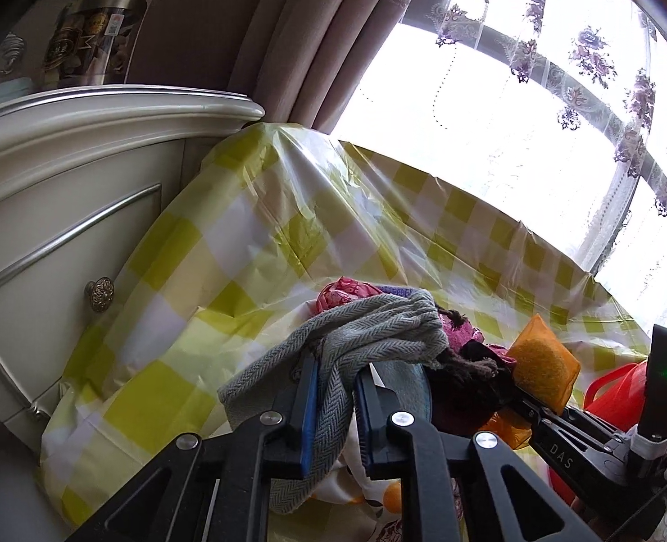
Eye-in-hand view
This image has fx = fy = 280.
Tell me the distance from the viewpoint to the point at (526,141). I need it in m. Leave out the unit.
0.463

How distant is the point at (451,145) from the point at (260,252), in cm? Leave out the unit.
48.1

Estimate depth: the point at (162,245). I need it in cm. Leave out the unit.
18.0

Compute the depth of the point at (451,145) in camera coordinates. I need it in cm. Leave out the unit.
50.9

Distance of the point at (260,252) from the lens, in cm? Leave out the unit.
25.1

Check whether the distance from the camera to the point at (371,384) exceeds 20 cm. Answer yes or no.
no

